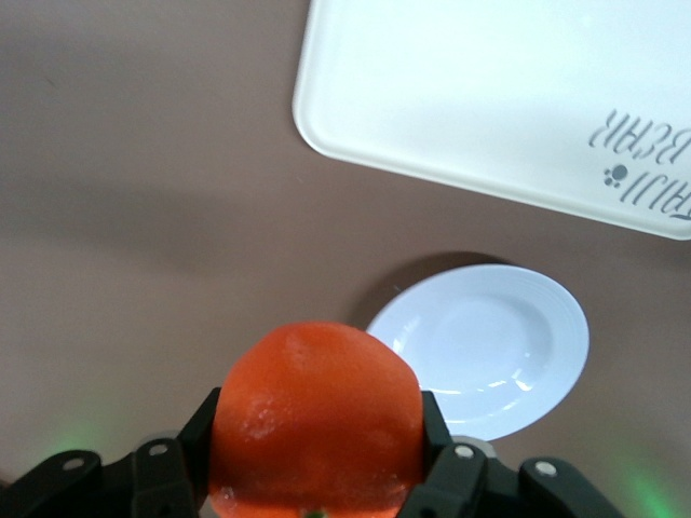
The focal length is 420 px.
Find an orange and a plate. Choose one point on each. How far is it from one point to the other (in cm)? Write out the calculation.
Orange: at (317, 428), depth ≈ 11.7 cm
Plate: at (490, 337), depth ≈ 41.2 cm
Difference across the image ≈ 15.1 cm
Depth difference = 41.2 - 11.7 = 29.5 cm
Distance = √(difference across the image² + depth difference²) = √(15.1² + 29.5²) = 33.1 cm
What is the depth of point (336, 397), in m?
0.121
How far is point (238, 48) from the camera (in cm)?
29.2
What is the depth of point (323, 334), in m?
0.141
